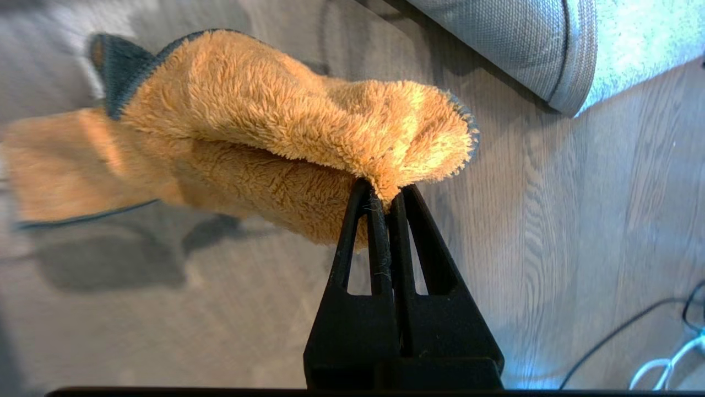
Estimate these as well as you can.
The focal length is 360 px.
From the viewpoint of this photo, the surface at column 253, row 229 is 12 in away.
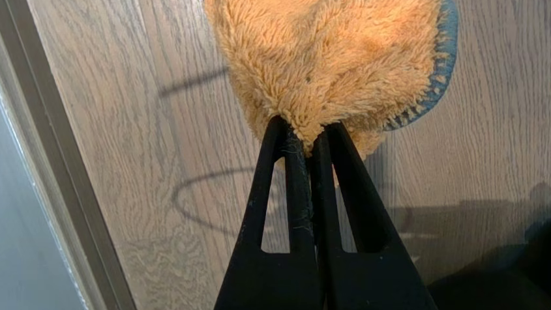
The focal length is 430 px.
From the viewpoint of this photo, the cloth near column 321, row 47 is 5 in away.
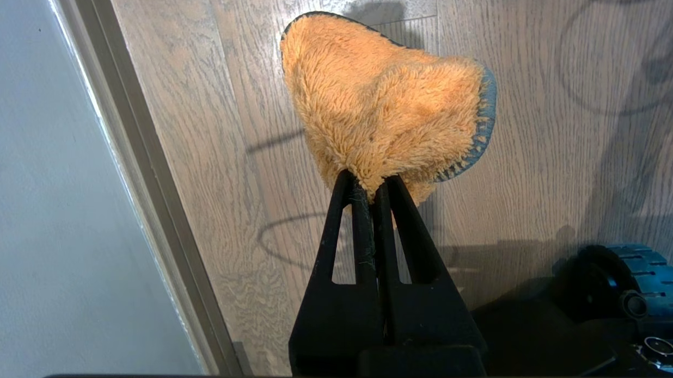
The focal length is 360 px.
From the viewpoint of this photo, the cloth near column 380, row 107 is 5 in away.
